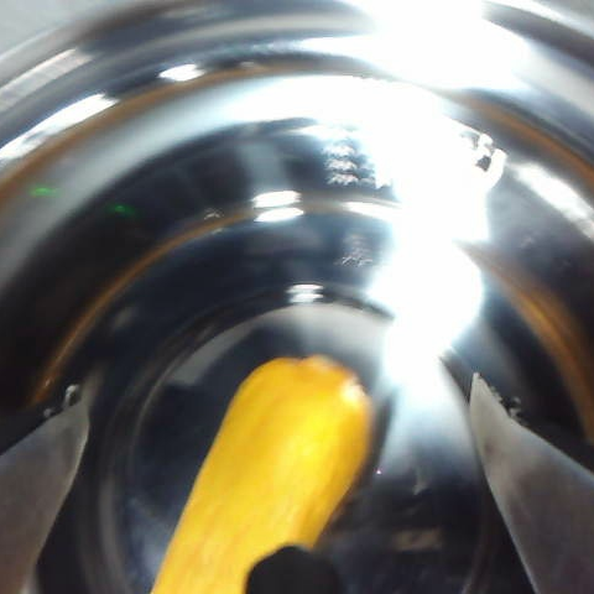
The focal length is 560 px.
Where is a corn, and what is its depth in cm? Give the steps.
Position in the image: (274, 477)
Opposite edges: (205, 461), (330, 518)
Size in the image = √((330 − 205)² + (518 − 461)²) = 137 px
Actual size ≈ 4.0 cm
Distance from the camera = focal length × actual size / size in the image = 560 × 4.0 / 137 = 16.4 cm
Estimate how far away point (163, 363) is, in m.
0.210
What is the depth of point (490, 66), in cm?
12.7
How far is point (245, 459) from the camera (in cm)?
15.5
